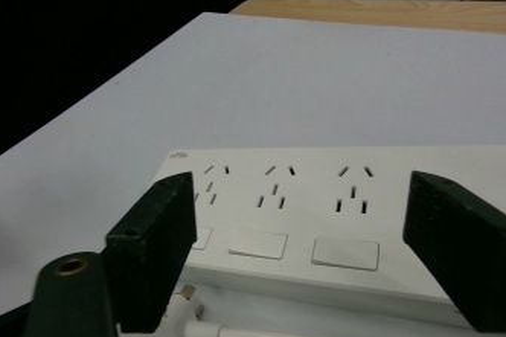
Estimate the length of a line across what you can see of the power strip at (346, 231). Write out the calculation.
Actual span ≈ 8.6 cm
Endpoints: (345, 148), (347, 307)
Apparent span = √((347 − 345)² + (307 − 148)²) = 159 px
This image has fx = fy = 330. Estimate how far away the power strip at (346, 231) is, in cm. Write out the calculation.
Distance = focal length × actual span / apparent span = 330 × 8.6 / 159 = 17.8 cm
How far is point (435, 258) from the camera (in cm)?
8.8
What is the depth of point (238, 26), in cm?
42.9
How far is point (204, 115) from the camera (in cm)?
31.0
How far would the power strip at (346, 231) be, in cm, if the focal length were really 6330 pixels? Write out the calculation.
Distance = focal length × actual span / apparent span = 6330 × 8.6 / 159 = 342.4 cm
